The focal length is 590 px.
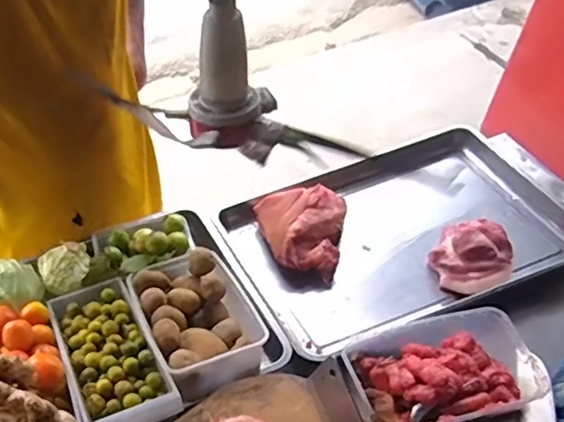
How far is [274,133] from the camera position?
0.648 m

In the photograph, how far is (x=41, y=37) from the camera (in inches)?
33.06

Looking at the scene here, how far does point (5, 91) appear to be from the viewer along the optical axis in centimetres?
85.9

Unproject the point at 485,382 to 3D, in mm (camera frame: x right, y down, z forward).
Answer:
(287, 250, 854)

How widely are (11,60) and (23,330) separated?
0.386 metres

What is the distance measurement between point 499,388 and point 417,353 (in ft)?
0.399

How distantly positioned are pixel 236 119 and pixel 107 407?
1.352ft

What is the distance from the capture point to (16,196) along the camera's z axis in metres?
0.971

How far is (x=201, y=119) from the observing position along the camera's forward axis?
0.658m

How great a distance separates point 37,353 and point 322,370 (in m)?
0.391

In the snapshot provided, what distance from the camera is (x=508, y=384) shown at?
86.2cm

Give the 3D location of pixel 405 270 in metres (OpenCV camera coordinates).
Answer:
(0.213, 0.111, 1.071)

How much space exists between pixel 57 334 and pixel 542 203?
0.904 metres

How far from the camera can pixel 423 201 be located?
1.285 m

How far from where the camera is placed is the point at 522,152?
1.332 metres

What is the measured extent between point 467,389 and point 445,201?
1.688 feet

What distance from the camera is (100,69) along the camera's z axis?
926 millimetres

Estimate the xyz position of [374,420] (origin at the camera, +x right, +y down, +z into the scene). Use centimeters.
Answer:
(12.3, 28.5, 77.9)
